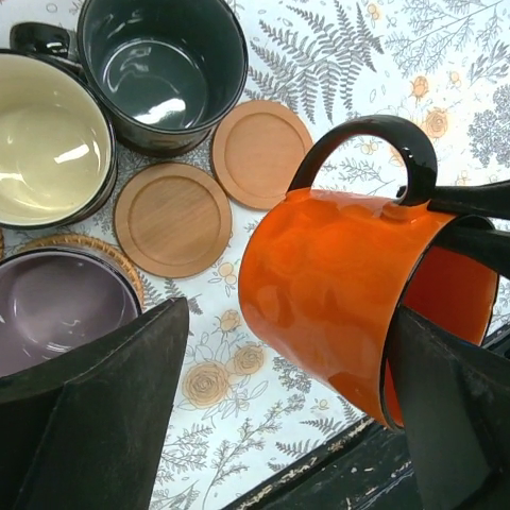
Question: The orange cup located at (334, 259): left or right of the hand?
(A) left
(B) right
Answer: B

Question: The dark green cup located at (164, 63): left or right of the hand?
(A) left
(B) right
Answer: A

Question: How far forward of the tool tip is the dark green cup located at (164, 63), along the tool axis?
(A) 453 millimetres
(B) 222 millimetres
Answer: B

